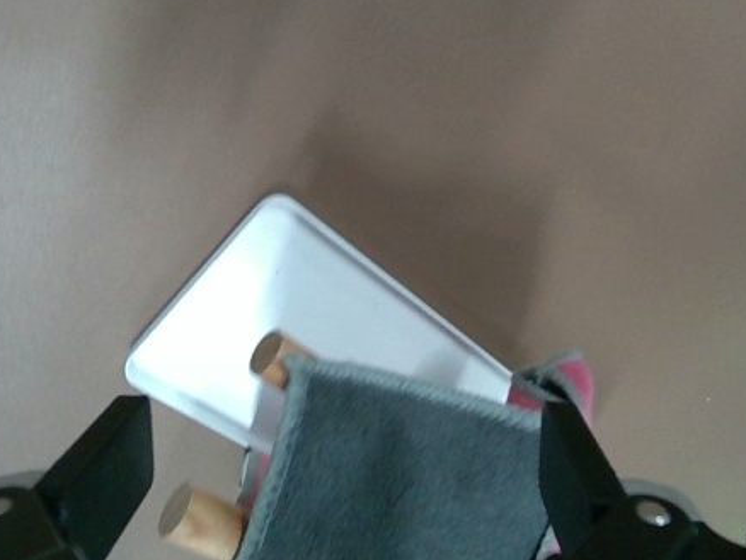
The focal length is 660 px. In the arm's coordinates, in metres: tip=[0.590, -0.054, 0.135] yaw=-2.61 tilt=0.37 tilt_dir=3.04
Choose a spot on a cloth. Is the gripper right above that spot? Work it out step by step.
Cloth: at (402, 484)
Spot straight below the gripper: (325, 378)
Error right in the image ≈ 0.021 m
Error up in the image ≈ -0.038 m
Image right, in the arm's axes = (cos(yaw), sin(yaw)) = (cos(-2.61), sin(-2.61)) = (-0.862, -0.507)
Image up, in the arm's axes = (-sin(yaw), cos(yaw)) = (0.507, -0.862)
Move = error right · image right + error up · image up = 0.021 · (-0.862, -0.507) + (-0.038) · (0.507, -0.862) = (-0.037, 0.022) m
New position = tip + move = (0.590, -0.054) + (-0.037, 0.022) = (0.553, -0.032) m
Length of the move = √((-0.037)² + 0.022²) = 0.043 m
Lined up (within 0.02 m)? 0.043 ≥ 0.02, so no
